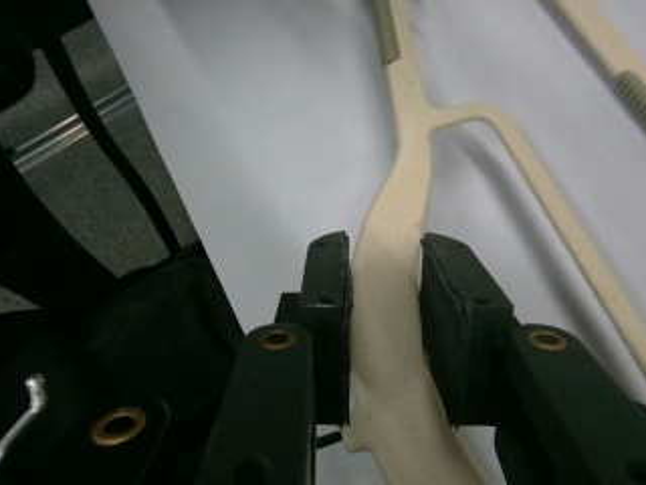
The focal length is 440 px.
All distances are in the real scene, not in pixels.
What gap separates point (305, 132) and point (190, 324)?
0.154 meters

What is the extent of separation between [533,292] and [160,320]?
223 mm

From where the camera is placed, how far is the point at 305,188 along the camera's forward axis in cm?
15.6

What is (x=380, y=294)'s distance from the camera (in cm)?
9.4

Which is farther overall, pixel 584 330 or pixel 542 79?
pixel 542 79

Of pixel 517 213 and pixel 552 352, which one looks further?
pixel 517 213

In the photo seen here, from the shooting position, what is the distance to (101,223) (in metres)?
1.052

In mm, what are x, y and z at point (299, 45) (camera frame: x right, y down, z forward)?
(-10, -84, 187)

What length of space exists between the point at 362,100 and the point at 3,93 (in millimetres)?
186

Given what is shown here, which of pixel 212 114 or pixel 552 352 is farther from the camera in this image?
pixel 212 114

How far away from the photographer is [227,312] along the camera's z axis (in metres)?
0.270

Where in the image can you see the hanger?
(404, 182)

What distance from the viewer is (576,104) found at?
145 mm

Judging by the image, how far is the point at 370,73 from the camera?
0.170 meters

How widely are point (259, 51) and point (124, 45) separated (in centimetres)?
7.2

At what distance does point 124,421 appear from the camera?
0.057 metres

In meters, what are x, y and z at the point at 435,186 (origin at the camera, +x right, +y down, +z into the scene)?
(0.037, -0.018, 0.144)

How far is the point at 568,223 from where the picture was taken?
0.422 feet
